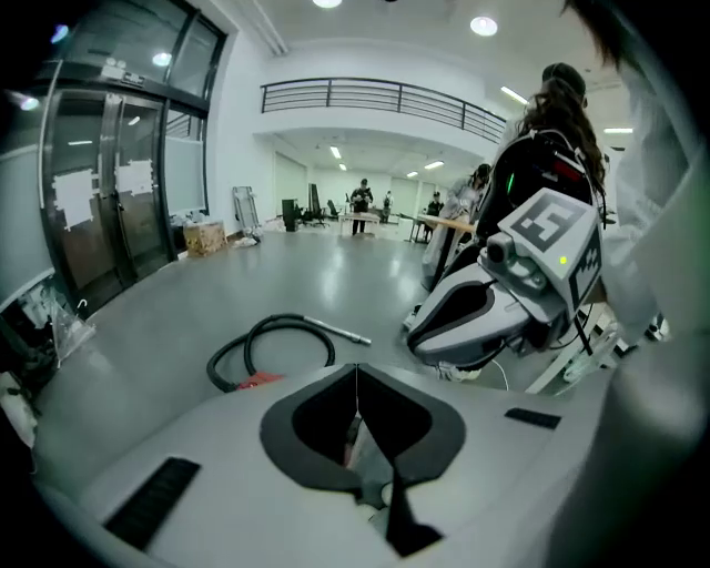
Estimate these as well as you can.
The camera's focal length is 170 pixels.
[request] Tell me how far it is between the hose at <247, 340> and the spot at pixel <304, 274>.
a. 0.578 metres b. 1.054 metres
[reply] b
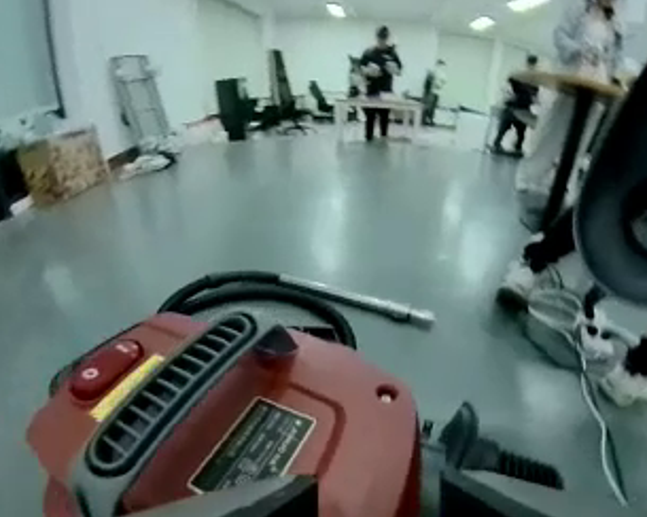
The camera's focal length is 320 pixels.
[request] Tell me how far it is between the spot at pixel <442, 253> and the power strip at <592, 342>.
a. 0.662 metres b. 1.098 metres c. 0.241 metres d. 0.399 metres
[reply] a
